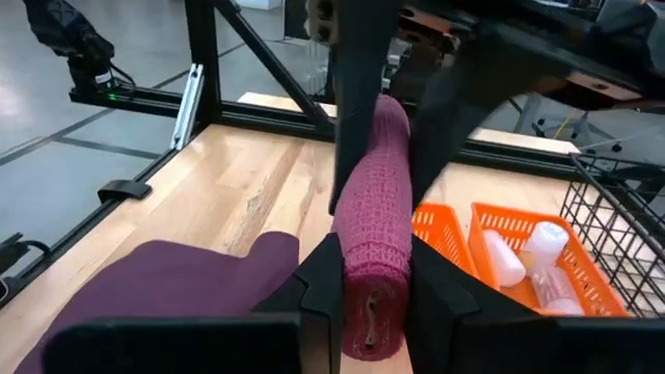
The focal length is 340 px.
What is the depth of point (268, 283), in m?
0.253
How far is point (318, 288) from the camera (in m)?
0.068
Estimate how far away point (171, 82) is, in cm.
282.0
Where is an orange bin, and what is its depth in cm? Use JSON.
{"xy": [513, 222], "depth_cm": 39.0}
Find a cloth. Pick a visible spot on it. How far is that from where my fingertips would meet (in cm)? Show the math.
Where the fingertips would meet: at (366, 245), depth ≈ 10.9 cm
Cloth: at (372, 211), depth ≈ 9.3 cm
Forward = object depth − fingertip depth = 9.3 − 10.9 = -1.6 cm
Right of the fingertips ≈ 0.0 cm
Down from the fingertips ≈ -1.2 cm
Straight-line distance = √(forward² + right² + down²) = √((-1.6)² + 0.0² + (-1.2)²) = 2.0 cm
